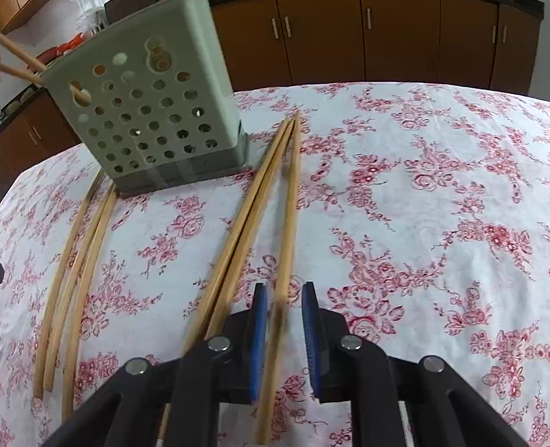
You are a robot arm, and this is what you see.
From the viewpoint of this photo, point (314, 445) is 9.0 centimetres away.
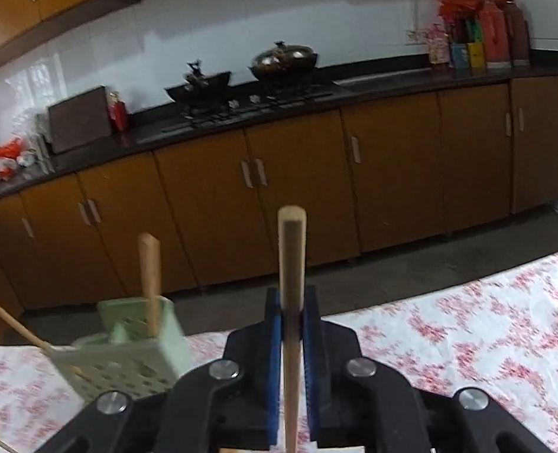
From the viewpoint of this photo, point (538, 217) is 160.9 centimetres away.
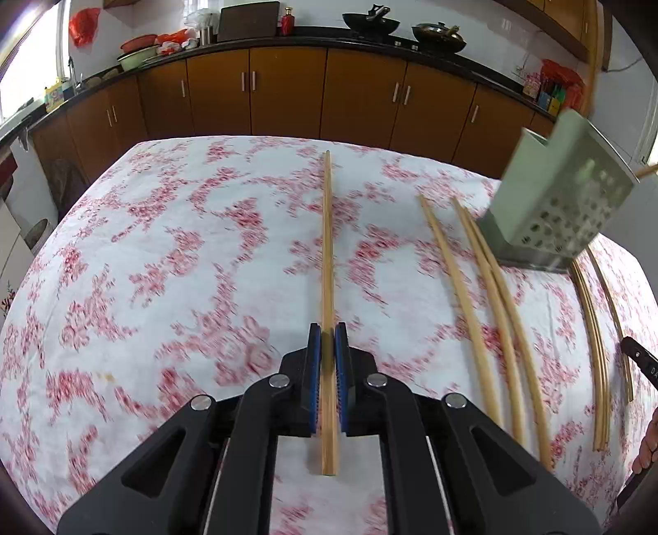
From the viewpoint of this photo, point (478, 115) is 98.8 centimetres away.
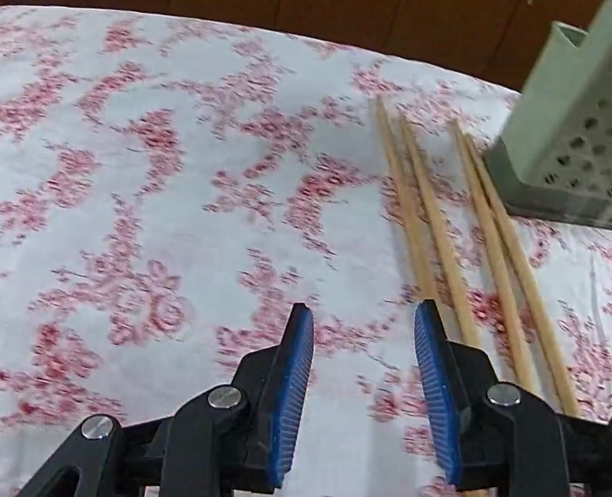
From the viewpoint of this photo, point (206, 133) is 23.4 centimetres away.
